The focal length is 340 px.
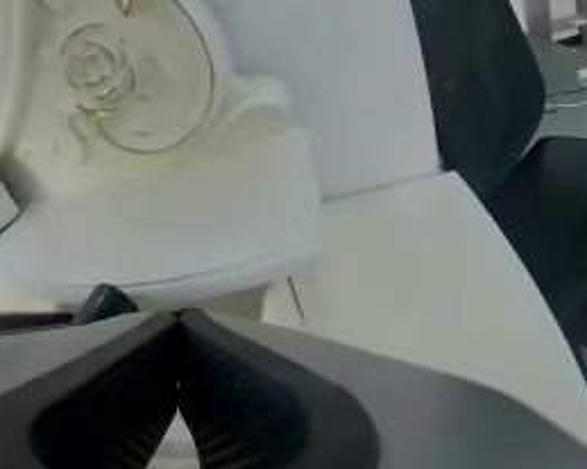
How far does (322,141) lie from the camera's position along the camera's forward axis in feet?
0.934

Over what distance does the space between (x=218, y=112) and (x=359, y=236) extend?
14.6cm

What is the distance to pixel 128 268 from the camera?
172 millimetres

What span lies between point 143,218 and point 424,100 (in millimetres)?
237

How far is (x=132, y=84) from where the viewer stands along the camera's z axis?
7.88 inches

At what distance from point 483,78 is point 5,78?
789 millimetres

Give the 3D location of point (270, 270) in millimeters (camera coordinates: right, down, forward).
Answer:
(-9, 16, 153)

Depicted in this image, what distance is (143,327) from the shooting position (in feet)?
0.314

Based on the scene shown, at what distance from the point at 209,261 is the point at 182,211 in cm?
5.7

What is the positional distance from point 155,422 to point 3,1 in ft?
0.934

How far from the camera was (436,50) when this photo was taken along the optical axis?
0.612 m

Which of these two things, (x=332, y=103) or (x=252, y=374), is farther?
(x=332, y=103)

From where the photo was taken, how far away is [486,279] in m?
0.228

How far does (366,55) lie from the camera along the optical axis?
0.247 m

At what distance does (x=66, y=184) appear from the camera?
27.3 cm

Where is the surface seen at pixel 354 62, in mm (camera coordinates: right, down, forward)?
(53, -128, 249)

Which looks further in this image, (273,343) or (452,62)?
(452,62)

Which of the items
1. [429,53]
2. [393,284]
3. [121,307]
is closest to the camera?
[121,307]

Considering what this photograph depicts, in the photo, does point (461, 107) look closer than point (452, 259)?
No

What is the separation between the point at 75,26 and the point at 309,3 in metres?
0.177

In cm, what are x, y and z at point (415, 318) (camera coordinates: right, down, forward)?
(7.5, 5.2, 22.2)

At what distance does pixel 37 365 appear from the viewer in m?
0.059

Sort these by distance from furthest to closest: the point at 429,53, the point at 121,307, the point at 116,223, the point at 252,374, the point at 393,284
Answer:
the point at 429,53 → the point at 393,284 → the point at 116,223 → the point at 121,307 → the point at 252,374
